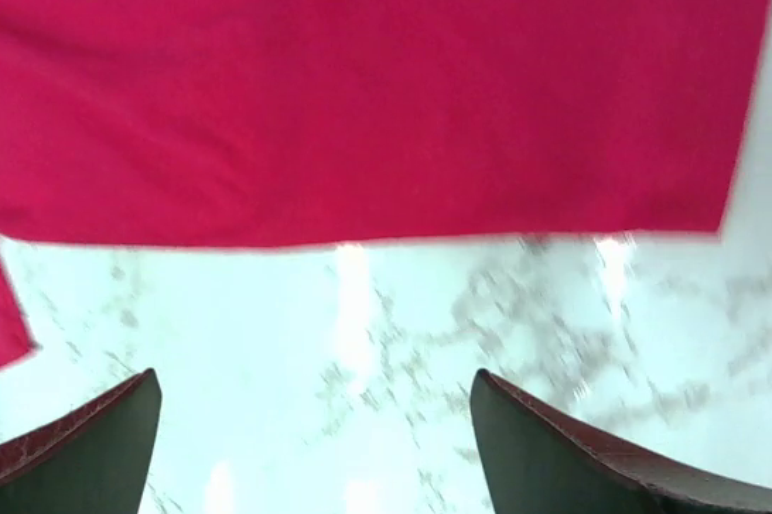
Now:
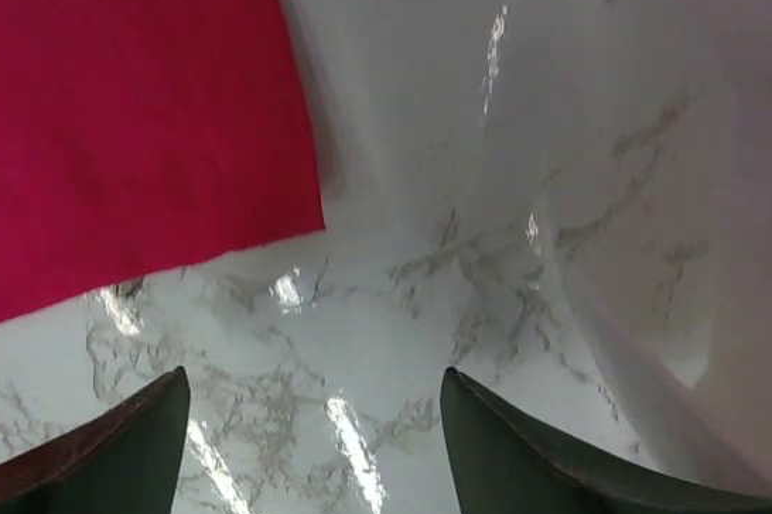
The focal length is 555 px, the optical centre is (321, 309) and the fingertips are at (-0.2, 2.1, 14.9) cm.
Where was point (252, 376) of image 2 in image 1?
[582, 330]
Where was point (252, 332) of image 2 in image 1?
[603, 299]
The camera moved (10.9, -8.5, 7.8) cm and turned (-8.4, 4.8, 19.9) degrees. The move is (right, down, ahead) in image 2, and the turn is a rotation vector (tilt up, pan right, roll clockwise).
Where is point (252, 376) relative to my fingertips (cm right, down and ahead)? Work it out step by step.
Same point in image 1: (582, 330)
Lens distortion: small
With the camera's turn undone = (582, 330) rotated by (8.4, -4.8, -19.9) degrees = (510, 170)
Parallax in x = 510 − 252 = 258 px
Pixels from centre = 510 − 321 = 189 px
Depth = (focal length × move right − pixels from centre × move ahead) ÷ parallax = (555 × 10.9 − 189 × 7.8) ÷ 258 = (6049.5 − 1474.2) ÷ 258 = 4575.3 ÷ 258 = 17.7 cm
Right of the camera = (x − centre x) × depth ÷ focal length = (252 − 321) × 17.7 ÷ 555 = -2.2 cm
Down from the camera = (y − centre y) × depth ÷ focal length = (376 − 309) × 17.7 ÷ 555 = 2.1 cm
From the fingertips = (right, down, depth) − fingertips = (-2.2, 2.1, 17.7) − (-0.2, 2.1, 14.9) = (-2.0, 0.0, 2.8) cm
Is that point where the fingertips would close? no
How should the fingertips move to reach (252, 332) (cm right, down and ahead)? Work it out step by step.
Same point in image 1: (603, 299)
Lens distortion: small
With the camera's turn undone = (603, 299) rotated by (8.4, -4.8, -19.9) degrees = (520, 133)
Parallax in x = 520 − 252 = 268 px
Pixels from centre = 520 − 321 = 199 px
Depth = (focal length × move right − pixels from centre × move ahead) ÷ parallax = (555 × 10.9 − 199 × 7.8) ÷ 268 = (6049.5 − 1552.2) ÷ 268 = 4497.3 ÷ 268 = 16.8 cm
Right of the camera = (x − centre x) × depth ÷ focal length = (252 − 321) × 16.8 ÷ 555 = -2.1 cm
Down from the camera = (y − centre y) × depth ÷ focal length = (332 − 309) × 16.8 ÷ 555 = 0.7 cm
From the fingertips = (right, down, depth) − fingertips = (-2.1, 0.7, 16.8) − (-0.2, 2.1, 14.9) = (-1.9, -1.4, 1.9) cm
Is that point where the fingertips would close? no
